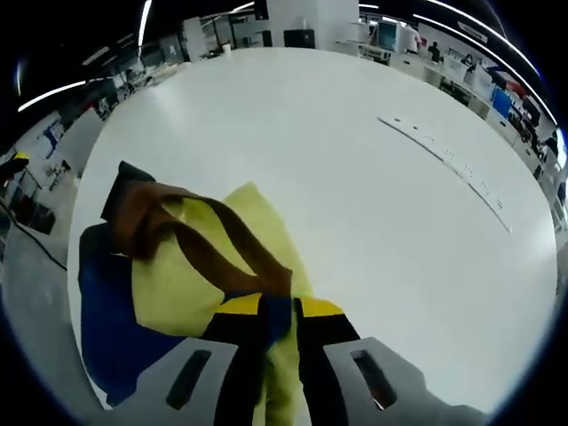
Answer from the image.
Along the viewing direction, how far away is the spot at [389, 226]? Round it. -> 15 centimeters
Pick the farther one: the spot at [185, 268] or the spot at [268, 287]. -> The spot at [268, 287]
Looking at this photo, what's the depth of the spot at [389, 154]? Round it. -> 20 centimeters
